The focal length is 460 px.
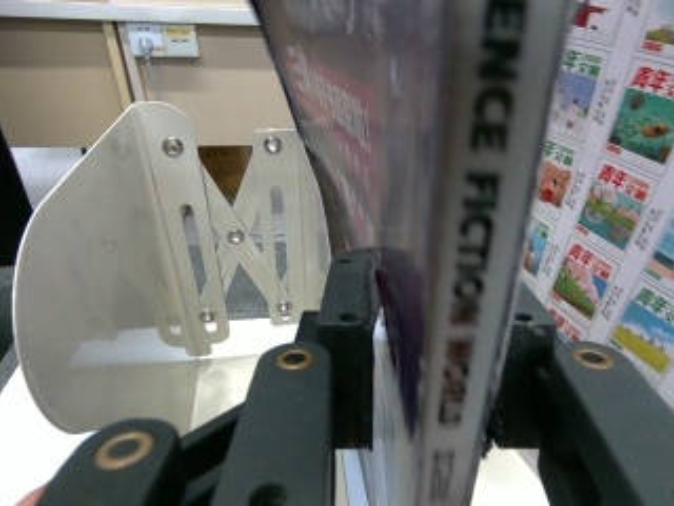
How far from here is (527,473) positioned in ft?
0.793

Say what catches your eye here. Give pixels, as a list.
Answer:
- science-fiction book (460, 211)

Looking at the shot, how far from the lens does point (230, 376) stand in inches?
11.88

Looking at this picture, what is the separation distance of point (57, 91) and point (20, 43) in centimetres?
13.3

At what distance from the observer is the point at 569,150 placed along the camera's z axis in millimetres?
179

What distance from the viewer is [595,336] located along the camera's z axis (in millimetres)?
187

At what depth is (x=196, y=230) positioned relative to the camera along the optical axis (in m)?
0.265

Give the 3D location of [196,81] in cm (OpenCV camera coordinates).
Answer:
(-39.8, -49.3, 134.9)

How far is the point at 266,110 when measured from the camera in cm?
141.9

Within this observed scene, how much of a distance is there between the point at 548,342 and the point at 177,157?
0.207 metres

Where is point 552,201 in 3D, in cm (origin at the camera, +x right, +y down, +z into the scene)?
(9.5, -2.3, 19.3)

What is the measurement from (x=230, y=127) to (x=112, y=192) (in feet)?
4.346

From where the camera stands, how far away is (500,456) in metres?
0.249

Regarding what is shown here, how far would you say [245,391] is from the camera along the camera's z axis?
292 mm

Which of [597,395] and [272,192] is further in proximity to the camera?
[272,192]

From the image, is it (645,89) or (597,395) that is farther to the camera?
(645,89)

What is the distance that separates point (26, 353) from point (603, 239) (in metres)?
0.189

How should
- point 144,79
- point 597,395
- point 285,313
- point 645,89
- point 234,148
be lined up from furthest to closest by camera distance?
1. point 234,148
2. point 144,79
3. point 285,313
4. point 645,89
5. point 597,395
